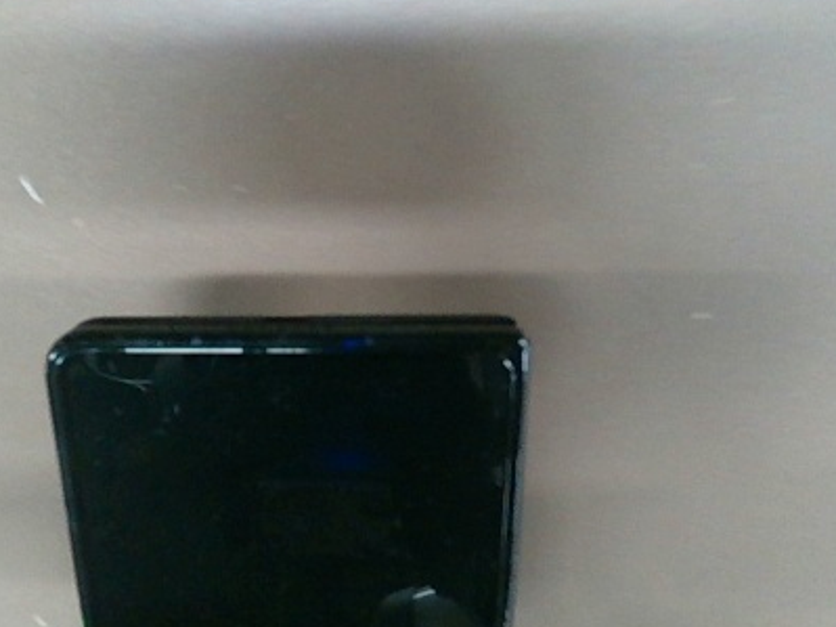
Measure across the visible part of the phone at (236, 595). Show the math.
Real span ≈ 7.0 cm
Opposite edges: (80, 595), (510, 595)
Span in pixels = 510 − 80 = 430 px
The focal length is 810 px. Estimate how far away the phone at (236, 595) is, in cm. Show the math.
Depth = focal length × real span ÷ span in pixels = 810 × 7.0 ÷ 430 = 13.2 cm
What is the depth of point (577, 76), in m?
0.15
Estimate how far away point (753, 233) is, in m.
0.16
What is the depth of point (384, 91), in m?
0.15
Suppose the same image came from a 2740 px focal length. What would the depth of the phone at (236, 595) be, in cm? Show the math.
Depth = focal length × real span ÷ span in pixels = 2740 × 7.0 ÷ 430 = 44.6 cm
